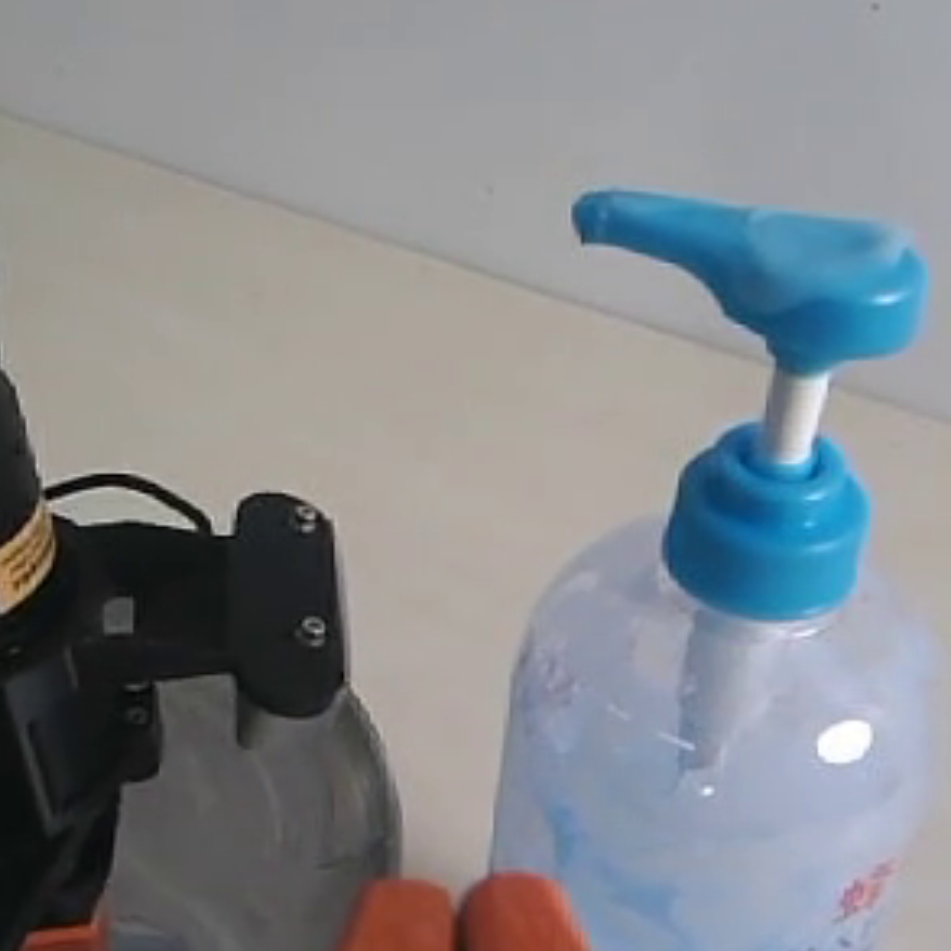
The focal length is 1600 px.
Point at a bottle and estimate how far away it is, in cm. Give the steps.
Pixel: (718, 731)
Opposite edges: (525, 643), (930, 696)
Size in the image = √((930 − 525)² + (696 − 643)²) = 408 px
Actual size ≈ 8.0 cm
Depth = focal length × actual size ÷ size in the image = 1600 × 8.0 ÷ 408 = 31.4 cm
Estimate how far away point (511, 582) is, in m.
0.599
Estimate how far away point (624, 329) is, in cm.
73.9
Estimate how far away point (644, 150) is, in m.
0.694
